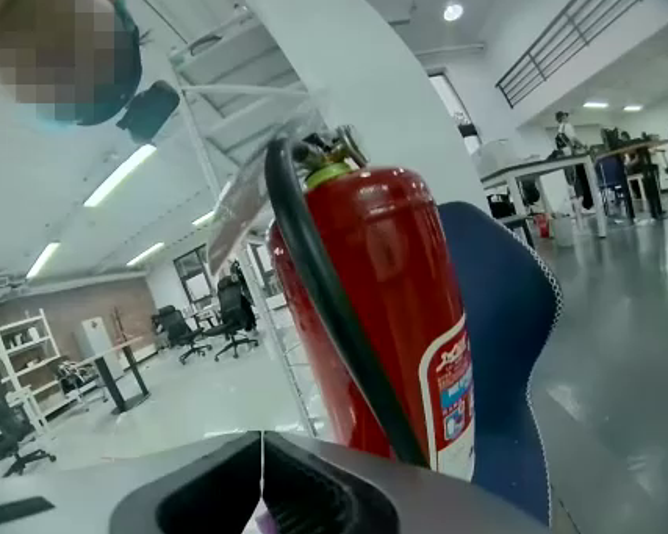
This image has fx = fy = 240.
the cylinder at pixel column 374, row 304 vs the spot at column 323, row 143, which is further away
Reply in plain English. Answer: Of the two, the cylinder at pixel column 374, row 304 and the spot at column 323, row 143, the farther is the spot at column 323, row 143.
the spot at column 318, row 281 vs the spot at column 424, row 403, which is further away
Reply in plain English. Answer: Of the two, the spot at column 318, row 281 and the spot at column 424, row 403, the farther is the spot at column 424, row 403.
the spot at column 113, row 387 vs the spot at column 369, row 420, which is further away
Reply in plain English. Answer: Of the two, the spot at column 113, row 387 and the spot at column 369, row 420, the farther is the spot at column 113, row 387.
